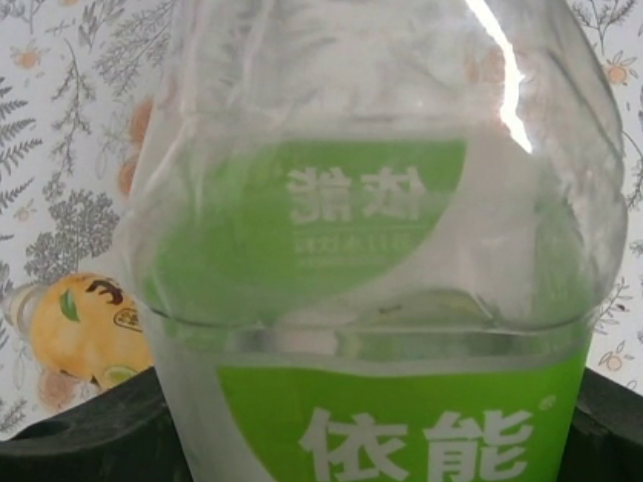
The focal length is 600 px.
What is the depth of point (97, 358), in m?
0.325
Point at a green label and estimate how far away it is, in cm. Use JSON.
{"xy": [430, 470], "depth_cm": 7.2}
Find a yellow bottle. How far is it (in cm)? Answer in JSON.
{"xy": [79, 321], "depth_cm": 32.9}
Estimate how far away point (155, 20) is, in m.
0.442
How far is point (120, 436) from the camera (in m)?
0.068
